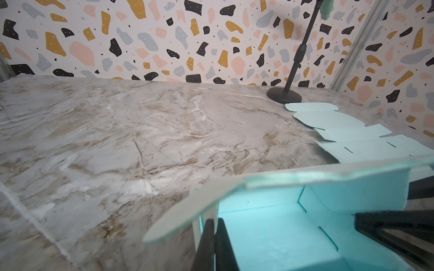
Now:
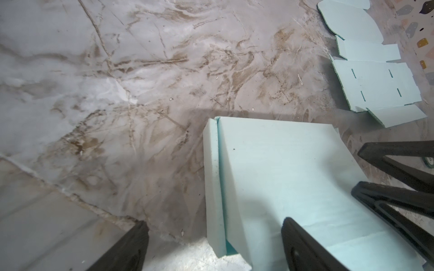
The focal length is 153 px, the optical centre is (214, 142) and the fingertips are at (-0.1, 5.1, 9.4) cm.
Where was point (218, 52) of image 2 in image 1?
[220, 153]
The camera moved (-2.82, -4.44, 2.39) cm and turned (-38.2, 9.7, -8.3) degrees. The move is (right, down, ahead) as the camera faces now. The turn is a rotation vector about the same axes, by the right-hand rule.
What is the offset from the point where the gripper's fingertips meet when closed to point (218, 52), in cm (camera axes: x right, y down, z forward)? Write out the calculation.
Same point in image 1: (220, 153)
Lens distortion: small
Corrected for the turn = (220, 153) rotated by (38.2, -9.7, 8.3) degrees = (198, 37)
Parallax in x = 198 − 218 = -20 px
Pixels from centre = 198 − 214 = -16 px
Depth = (focal length × move right − pixels from centre × move ahead) ÷ parallax = (153 × (-2.82) − (-16) × 2.39) ÷ (-20) = (-431.46 − (-38.24)) ÷ (-20) = -393.22 ÷ (-20) = 19.7 cm
Right of the camera ≈ 0.5 cm
Down from the camera ≈ -10.9 cm
Offset = (right, down, depth) − fingertips = (0.5, -10.9, 19.7) − (-0.1, 5.1, 9.4) = (0.6, -16.0, 10.3) cm
Would closing now pinch that exact spot? no
